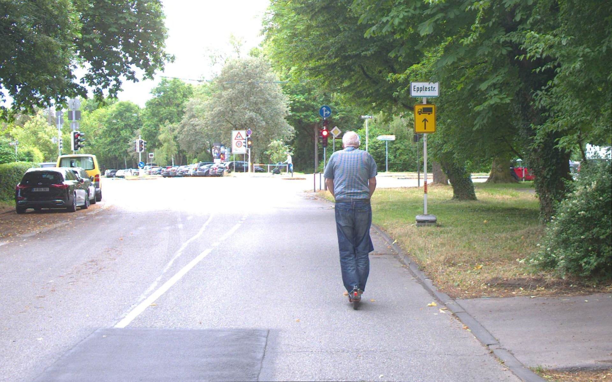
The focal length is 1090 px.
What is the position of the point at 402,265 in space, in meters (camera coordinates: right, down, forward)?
(1.53, 1.21, 16.99)

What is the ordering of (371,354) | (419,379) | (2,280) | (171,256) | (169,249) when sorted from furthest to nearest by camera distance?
(169,249)
(171,256)
(2,280)
(371,354)
(419,379)

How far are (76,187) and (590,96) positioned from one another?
23443 mm

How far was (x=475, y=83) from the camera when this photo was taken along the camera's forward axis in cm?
2239

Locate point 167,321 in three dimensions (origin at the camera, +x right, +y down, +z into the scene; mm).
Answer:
(-1342, 1317, 10726)

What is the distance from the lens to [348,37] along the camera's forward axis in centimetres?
3455

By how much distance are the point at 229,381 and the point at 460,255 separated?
8648 millimetres

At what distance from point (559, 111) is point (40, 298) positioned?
25.6 feet

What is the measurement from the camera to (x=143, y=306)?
11930 mm

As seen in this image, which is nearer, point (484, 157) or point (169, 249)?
point (169, 249)

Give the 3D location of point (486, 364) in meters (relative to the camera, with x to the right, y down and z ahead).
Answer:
(1.43, 1.38, 8.56)

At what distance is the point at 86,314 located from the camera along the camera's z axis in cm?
1130

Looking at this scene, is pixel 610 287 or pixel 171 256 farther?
pixel 171 256

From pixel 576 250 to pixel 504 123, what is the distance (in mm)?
11368

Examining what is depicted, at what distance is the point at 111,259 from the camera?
17390 millimetres

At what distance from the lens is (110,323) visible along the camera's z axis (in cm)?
1058

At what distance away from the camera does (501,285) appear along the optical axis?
42.2ft

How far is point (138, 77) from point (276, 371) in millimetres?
24887

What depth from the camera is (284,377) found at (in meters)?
7.93

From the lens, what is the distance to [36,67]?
89.9 feet

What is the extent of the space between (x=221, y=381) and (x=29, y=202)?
2719 cm

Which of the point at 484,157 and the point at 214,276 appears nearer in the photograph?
the point at 214,276

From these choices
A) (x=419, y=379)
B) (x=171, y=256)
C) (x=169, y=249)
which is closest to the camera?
(x=419, y=379)
